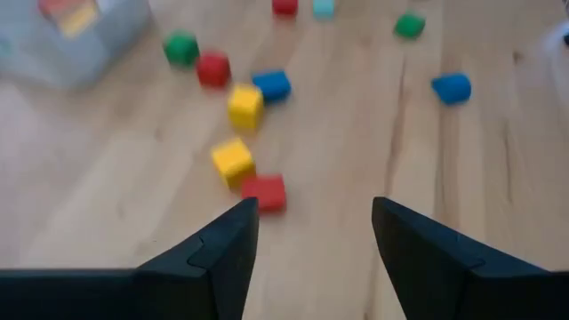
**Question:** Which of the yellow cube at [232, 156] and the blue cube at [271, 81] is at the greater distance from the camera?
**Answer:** the blue cube

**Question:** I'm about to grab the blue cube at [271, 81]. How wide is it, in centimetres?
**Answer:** 3.4 centimetres

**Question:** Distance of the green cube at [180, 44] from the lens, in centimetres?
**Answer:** 34.3 centimetres

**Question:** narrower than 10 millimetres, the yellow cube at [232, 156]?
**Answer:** no

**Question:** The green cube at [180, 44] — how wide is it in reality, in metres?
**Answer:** 0.040 metres

